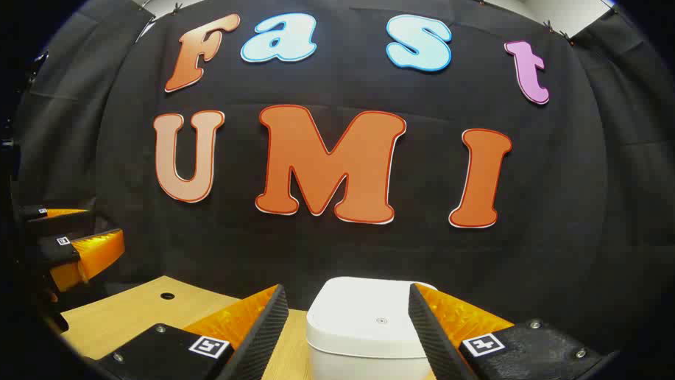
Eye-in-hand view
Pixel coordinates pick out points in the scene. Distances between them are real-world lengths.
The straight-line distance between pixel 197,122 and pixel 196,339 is 68 cm.
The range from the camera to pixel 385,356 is 21 cm.
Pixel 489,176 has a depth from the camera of 54 cm.
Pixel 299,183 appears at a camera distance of 58 cm.
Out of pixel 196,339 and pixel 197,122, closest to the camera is pixel 196,339.
